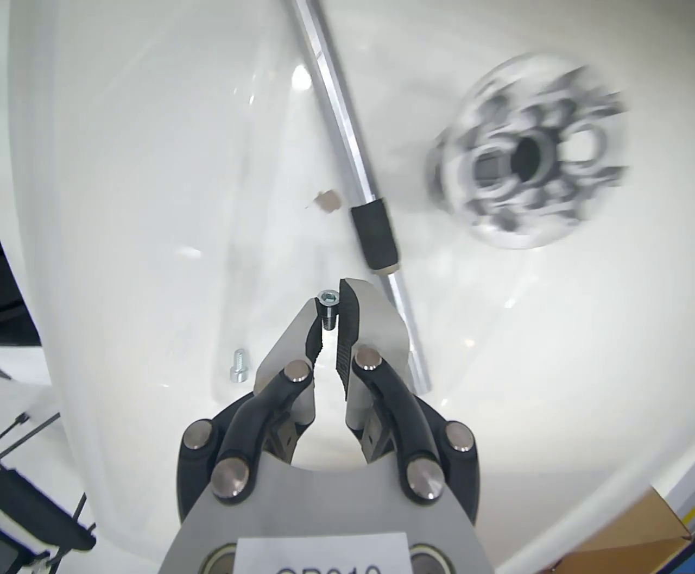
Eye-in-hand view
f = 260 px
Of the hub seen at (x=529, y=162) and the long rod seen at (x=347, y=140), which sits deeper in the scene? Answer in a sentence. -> Of the two, the hub seen at (x=529, y=162) and the long rod seen at (x=347, y=140), the farther is the long rod.
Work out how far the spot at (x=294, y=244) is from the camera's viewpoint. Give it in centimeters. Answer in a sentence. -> Seen from the camera, the spot at (x=294, y=244) lies at a depth of 16 centimeters.
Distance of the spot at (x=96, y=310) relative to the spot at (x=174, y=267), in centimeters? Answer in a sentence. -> The spot at (x=174, y=267) and the spot at (x=96, y=310) sit about 8 centimeters from each other.
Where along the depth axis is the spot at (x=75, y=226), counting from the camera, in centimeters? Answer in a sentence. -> Along the camera's viewing axis, the spot at (x=75, y=226) is 16 centimeters out.
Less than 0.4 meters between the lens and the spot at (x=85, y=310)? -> yes
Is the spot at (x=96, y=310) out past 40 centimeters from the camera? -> no
